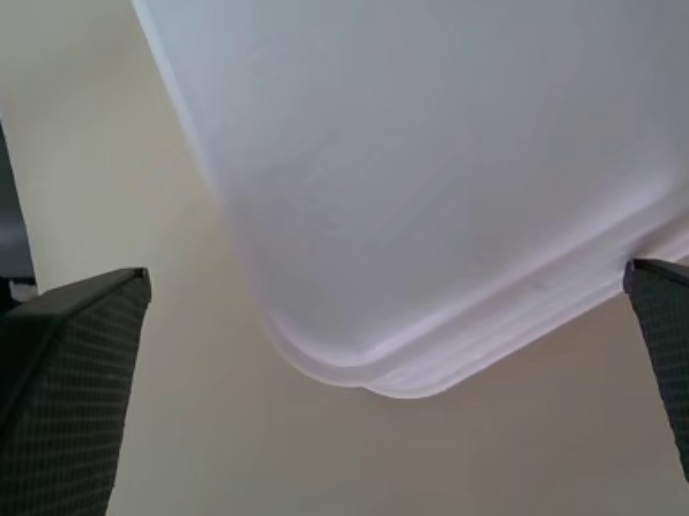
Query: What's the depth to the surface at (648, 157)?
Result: 92 mm.
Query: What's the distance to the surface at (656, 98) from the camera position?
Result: 94 mm.
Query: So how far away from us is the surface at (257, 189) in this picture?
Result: 109 mm.
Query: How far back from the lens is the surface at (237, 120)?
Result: 114 mm.
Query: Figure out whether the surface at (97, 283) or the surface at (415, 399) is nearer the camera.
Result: The surface at (97, 283).
